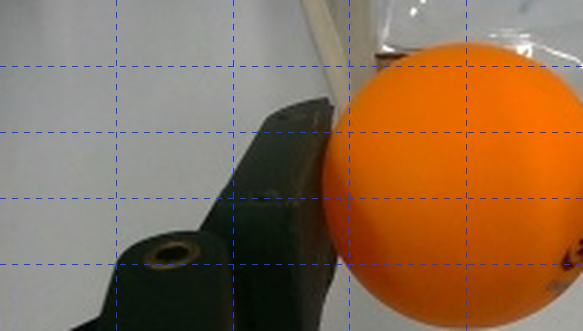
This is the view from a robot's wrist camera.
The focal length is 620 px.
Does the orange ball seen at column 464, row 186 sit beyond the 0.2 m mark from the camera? no
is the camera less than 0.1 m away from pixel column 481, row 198 yes
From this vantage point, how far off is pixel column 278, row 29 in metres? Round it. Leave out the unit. 0.28
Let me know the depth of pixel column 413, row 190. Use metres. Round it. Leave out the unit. 0.08
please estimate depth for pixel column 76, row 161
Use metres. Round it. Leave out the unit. 0.29
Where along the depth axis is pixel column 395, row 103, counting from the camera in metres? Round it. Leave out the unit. 0.09
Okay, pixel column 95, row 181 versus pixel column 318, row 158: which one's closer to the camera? pixel column 318, row 158
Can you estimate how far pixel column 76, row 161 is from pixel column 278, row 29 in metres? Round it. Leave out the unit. 0.10
